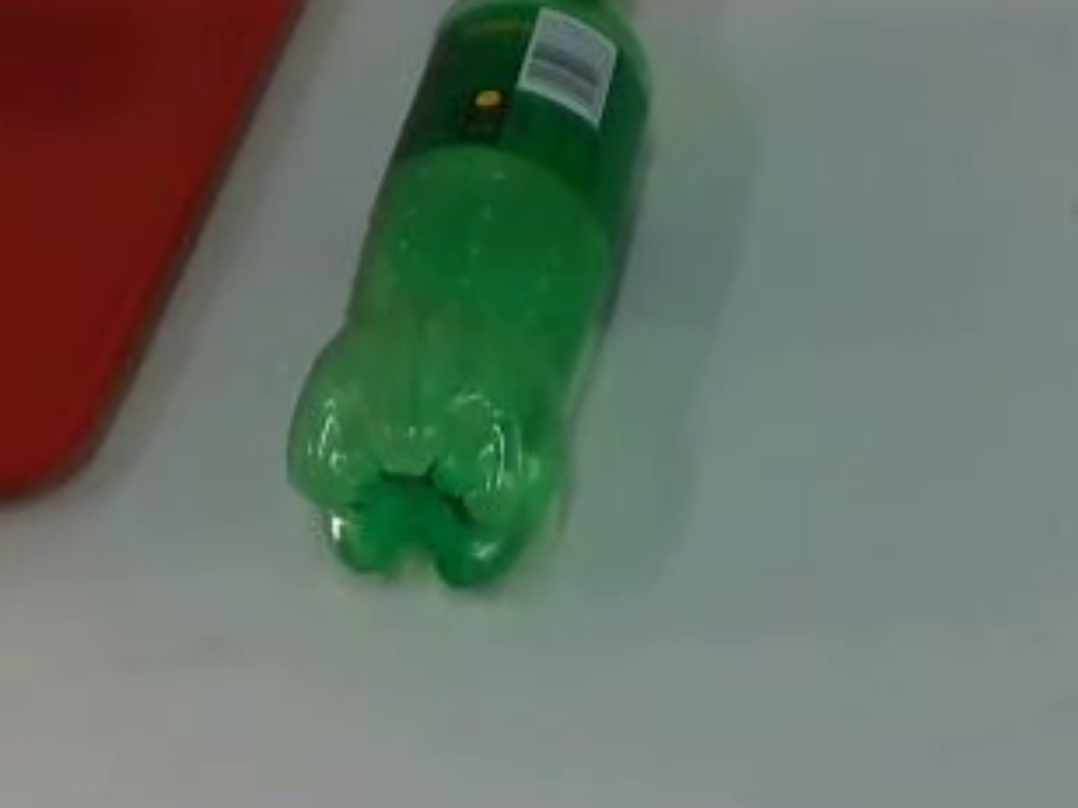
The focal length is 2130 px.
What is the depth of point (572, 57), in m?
0.551
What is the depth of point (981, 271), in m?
0.574
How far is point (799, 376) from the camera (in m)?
0.550
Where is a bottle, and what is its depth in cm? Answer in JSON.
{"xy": [428, 424], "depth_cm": 47.9}
